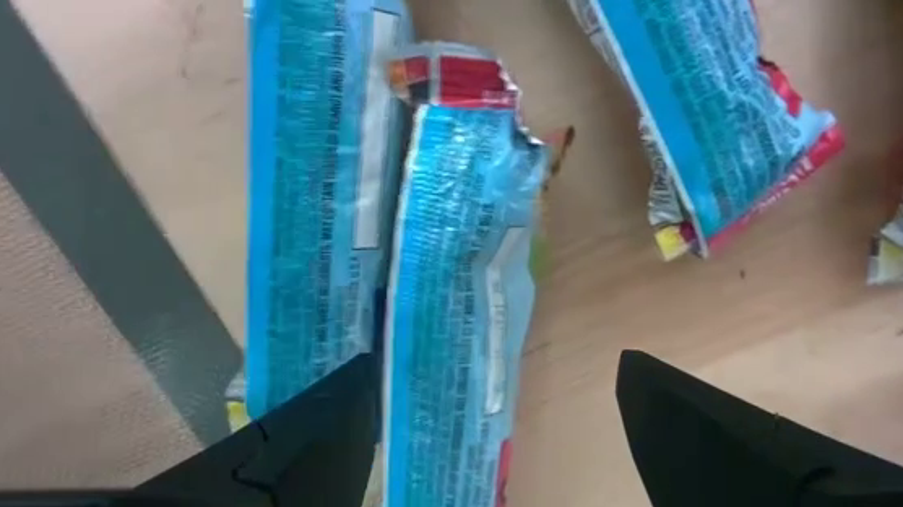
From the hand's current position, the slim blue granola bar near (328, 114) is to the left.
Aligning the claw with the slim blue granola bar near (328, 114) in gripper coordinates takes 1.4in left and 2.0in up.
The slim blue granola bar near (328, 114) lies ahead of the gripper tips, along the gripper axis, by 0.3in.
